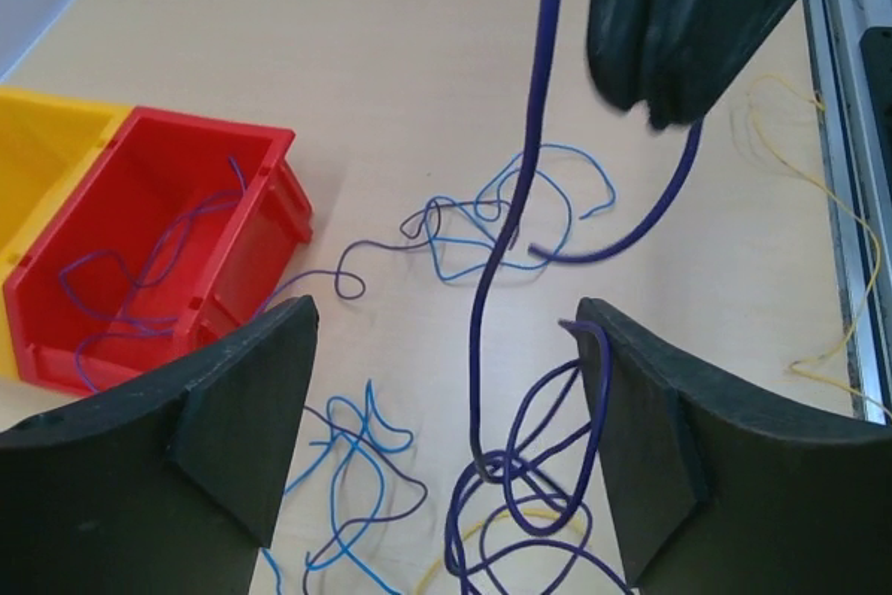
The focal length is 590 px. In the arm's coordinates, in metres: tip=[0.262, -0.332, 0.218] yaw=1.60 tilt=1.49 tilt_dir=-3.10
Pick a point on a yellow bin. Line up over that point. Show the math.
Yellow bin: at (44, 139)
Where the gripper would land: (505, 483)
Error right in the picture ~ -0.335 m
Error up in the picture ~ 0.242 m
Picture right, in the arm's axes = (cos(yaw), sin(yaw)) = (cos(1.60), sin(1.60)) = (-0.029, 1.000)
Picture up, in the arm's axes = (-sin(yaw), cos(yaw)) = (-1.000, -0.029)
Move = error right * picture right + error up * picture up = -0.335 * (-0.029, 1.000) + 0.242 * (-1.000, -0.029) = (-0.232, -0.342) m
Target = tip + move = (0.262, -0.332) + (-0.232, -0.342) = (0.030, -0.674) m
Length of the move = sqrt((-0.232)**2 + (-0.342)**2) = 0.413 m
Lined up to begin with (within 0.02 m)? 0.413 >= 0.02, so no
